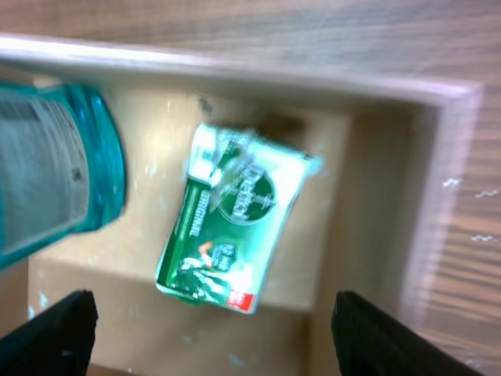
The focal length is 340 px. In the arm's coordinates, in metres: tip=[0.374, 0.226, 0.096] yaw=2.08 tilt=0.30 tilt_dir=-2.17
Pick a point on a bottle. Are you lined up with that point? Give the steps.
Bottle: at (1, 158)
Where the gripper would land: (229, 237)
Gap right in the picture ~ -0.069 m
Gap up in the picture ~ 0.041 m
Picture right, in the arm's axes = (cos(yaw), sin(yaw)) = (cos(2.08), sin(2.08)) = (-0.487, 0.873)
Picture up, in the arm's axes = (-sin(yaw), cos(yaw)) = (-0.873, -0.487)
Move = gap right * picture right + gap up * picture up = -0.069 * (-0.487, 0.873) + 0.041 * (-0.873, -0.487) = (-0.002, -0.080) m
Goal = tip + move = (0.374, 0.226) + (-0.002, -0.080) = (0.372, 0.146) m
Length of the move = sqrt((-0.002)**2 + (-0.080)**2) = 0.080 m
Lined up (within 0.02 m)? 0.080 >= 0.02, so no
